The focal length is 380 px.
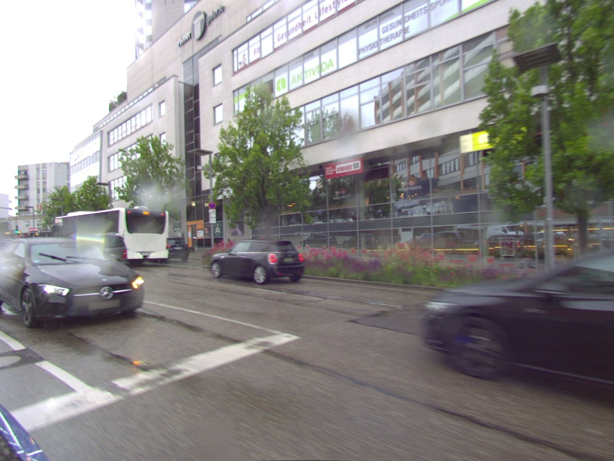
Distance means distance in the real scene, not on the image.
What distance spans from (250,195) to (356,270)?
10.9 metres

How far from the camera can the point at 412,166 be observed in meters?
23.2

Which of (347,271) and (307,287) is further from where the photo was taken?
(347,271)

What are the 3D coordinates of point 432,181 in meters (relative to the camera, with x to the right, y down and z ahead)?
(7.18, -2.71, 21.96)

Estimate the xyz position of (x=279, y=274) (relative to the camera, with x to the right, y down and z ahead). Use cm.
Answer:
(-81, 126, 1142)

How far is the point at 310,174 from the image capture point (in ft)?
84.2

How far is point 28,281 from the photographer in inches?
242

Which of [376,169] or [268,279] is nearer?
[268,279]

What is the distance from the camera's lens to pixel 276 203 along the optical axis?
2282 cm

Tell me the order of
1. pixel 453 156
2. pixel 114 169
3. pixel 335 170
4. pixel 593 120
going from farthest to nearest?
pixel 114 169 > pixel 335 170 > pixel 453 156 > pixel 593 120

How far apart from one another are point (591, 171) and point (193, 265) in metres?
16.7

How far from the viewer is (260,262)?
11.9 metres

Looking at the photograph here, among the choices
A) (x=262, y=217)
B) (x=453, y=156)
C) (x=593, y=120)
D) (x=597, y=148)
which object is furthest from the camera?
(x=262, y=217)

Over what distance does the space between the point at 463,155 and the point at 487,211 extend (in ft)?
11.2

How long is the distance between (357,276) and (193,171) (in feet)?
114

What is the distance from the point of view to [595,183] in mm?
10533

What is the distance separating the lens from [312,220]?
76.4 ft

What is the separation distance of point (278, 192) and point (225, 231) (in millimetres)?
13530

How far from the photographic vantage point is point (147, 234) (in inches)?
742

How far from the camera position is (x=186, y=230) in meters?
42.3

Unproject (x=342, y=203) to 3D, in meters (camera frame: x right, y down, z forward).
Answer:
(2.46, -1.87, 26.95)

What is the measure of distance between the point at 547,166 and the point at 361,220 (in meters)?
14.4

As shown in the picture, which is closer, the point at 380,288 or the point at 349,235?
the point at 380,288
